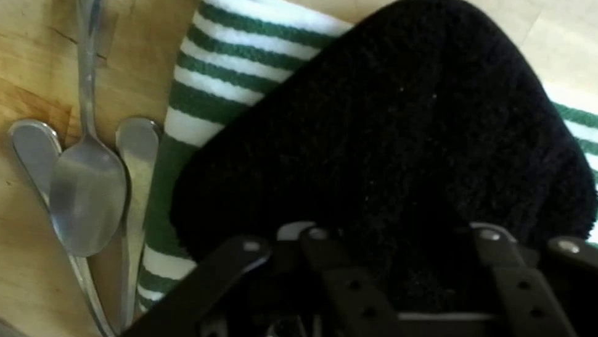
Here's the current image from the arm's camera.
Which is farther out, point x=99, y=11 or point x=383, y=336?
Of point x=99, y=11 and point x=383, y=336, the one sitting further away is point x=99, y=11.
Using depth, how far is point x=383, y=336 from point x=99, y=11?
The direct distance between point x=383, y=336 and point x=99, y=11 works out to 173 mm.
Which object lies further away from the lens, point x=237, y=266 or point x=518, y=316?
Of the two, point x=237, y=266 and point x=518, y=316, the farther is point x=237, y=266.
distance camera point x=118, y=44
From the viewpoint of this photo, point x=118, y=44 is 193 mm away.
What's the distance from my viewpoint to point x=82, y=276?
Measured from the camera, point x=82, y=276 is 230 mm away.
